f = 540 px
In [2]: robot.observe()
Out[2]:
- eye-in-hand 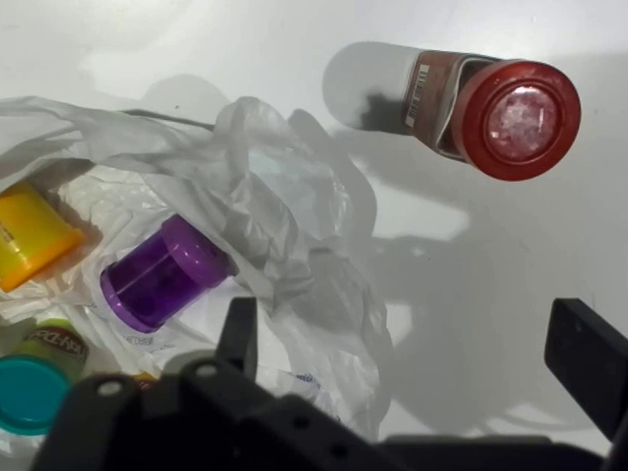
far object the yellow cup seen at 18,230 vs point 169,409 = the yellow cup seen at 18,230
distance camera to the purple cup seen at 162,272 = 29 centimeters
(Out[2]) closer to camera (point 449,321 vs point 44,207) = point 44,207
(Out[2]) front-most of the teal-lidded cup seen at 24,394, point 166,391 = point 166,391
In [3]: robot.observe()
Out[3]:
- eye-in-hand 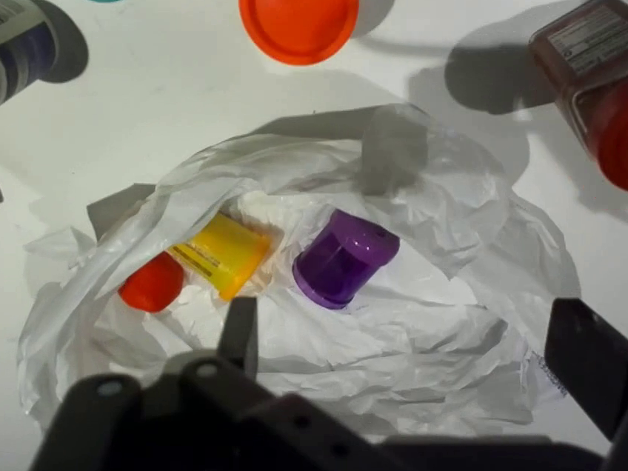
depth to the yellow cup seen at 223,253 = 33 centimeters
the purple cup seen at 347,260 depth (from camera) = 33 centimeters
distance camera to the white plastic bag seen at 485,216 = 26 centimeters
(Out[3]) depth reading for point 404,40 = 29 centimeters
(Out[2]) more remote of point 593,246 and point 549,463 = point 593,246
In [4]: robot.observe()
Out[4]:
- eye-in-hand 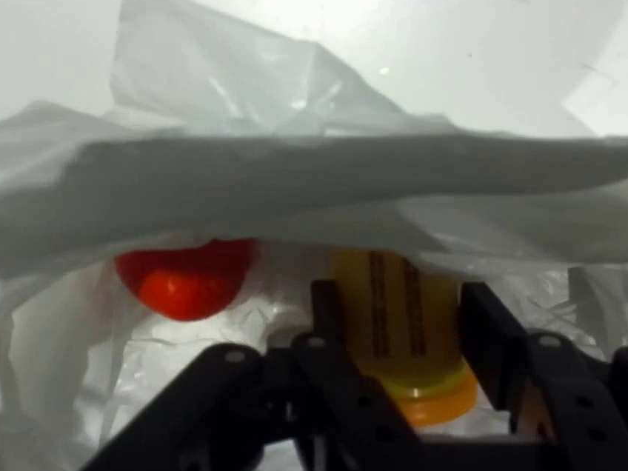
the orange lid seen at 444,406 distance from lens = 15 centimeters
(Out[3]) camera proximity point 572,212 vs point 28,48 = point 28,48
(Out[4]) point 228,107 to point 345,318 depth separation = 3 centimeters
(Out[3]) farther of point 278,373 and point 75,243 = point 278,373
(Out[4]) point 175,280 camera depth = 15 centimeters
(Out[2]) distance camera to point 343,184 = 32 centimeters
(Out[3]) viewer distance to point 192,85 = 31 centimeters
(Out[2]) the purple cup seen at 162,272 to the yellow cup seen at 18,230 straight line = 7 centimeters
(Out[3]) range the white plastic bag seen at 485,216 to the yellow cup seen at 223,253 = 16 centimeters
